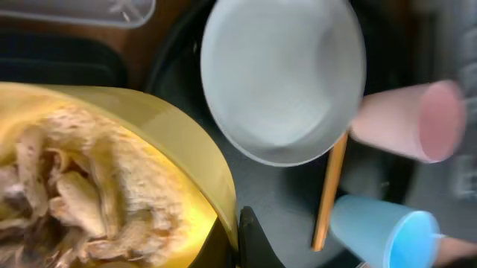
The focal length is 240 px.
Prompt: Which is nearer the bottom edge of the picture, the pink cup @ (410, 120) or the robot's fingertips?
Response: The robot's fingertips.

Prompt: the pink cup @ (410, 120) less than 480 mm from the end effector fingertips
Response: Yes.

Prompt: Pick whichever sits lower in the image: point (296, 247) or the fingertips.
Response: Point (296, 247).

